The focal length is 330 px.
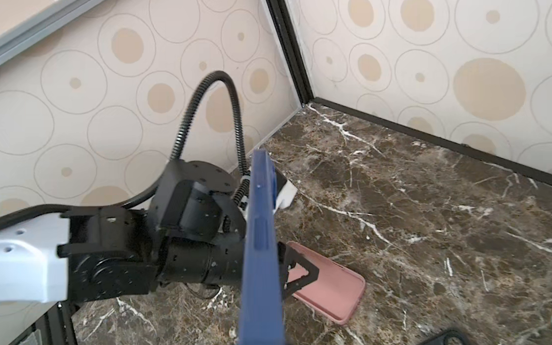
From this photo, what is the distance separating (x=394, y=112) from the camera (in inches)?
28.11

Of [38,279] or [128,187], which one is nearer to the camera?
[38,279]

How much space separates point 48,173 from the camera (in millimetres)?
597

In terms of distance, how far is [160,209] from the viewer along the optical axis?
1.031 ft

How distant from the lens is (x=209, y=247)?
356mm

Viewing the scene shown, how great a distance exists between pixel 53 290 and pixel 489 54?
23.70 inches

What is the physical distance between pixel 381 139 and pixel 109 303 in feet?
2.032

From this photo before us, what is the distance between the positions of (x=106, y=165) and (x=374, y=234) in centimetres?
52.6

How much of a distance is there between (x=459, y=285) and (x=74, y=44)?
0.692 m

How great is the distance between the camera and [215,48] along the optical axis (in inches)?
28.21

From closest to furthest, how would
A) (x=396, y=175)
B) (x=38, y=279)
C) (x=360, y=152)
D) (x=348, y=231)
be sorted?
(x=38, y=279), (x=348, y=231), (x=396, y=175), (x=360, y=152)

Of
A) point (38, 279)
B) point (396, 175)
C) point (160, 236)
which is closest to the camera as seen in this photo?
point (38, 279)

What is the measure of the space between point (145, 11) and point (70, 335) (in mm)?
590

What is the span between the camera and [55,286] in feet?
0.879

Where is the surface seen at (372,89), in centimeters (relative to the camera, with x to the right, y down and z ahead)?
(20.5, -16.7, 71.7)

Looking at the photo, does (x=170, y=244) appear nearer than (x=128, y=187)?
Yes

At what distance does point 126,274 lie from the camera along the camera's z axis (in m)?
0.294

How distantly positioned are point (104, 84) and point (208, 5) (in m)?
0.257

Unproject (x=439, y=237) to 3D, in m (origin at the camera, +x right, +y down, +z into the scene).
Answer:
(0.241, 0.090, 0.503)

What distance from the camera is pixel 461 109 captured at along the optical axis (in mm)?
588

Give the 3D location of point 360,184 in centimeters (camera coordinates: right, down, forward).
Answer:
(15.4, 2.1, 61.8)

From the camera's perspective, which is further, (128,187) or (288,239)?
(128,187)

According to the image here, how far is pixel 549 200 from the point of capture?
48.4 cm
